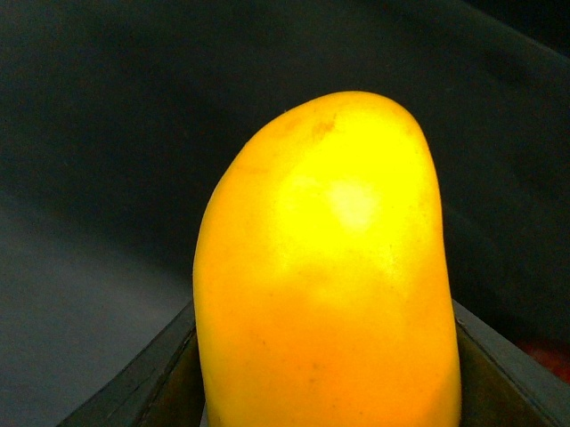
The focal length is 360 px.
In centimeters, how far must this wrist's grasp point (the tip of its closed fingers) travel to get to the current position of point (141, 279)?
23.9

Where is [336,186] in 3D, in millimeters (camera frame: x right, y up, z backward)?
(10, 6, -67)

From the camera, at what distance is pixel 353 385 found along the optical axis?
6.3cm

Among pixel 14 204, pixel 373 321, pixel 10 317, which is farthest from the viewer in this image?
pixel 14 204

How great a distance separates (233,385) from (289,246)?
1.15 inches

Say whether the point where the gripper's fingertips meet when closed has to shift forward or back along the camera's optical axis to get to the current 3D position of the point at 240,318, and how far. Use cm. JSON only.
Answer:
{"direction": "back", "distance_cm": 3.3}

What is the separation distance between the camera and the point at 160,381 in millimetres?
64

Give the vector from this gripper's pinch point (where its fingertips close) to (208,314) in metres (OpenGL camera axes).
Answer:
(-0.023, 0.003, 0.029)

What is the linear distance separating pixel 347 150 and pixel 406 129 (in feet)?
0.05

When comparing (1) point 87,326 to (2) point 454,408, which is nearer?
(2) point 454,408

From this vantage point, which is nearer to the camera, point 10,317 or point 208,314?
point 208,314

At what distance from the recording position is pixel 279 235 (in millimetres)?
67

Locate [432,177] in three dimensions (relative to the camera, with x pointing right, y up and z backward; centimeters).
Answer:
(3.2, 0.9, -7.8)

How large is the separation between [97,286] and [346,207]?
0.29 m

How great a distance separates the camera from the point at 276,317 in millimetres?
65

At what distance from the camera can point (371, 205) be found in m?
0.07

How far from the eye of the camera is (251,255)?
68 millimetres

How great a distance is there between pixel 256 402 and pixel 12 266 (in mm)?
314

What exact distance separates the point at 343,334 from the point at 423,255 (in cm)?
2.3

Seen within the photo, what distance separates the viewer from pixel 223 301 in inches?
2.73

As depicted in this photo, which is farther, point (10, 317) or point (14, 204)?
point (14, 204)

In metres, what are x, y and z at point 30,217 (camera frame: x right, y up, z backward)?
(-0.225, 0.000, -0.310)

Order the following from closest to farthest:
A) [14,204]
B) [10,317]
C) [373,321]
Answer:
[373,321], [10,317], [14,204]

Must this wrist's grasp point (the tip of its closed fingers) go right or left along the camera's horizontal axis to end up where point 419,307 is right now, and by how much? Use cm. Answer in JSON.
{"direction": "right", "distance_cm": 1.8}

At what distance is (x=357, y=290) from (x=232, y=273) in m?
0.02

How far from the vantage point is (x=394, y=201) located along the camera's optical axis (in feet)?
0.23

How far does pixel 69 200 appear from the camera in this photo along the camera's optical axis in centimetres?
32.0
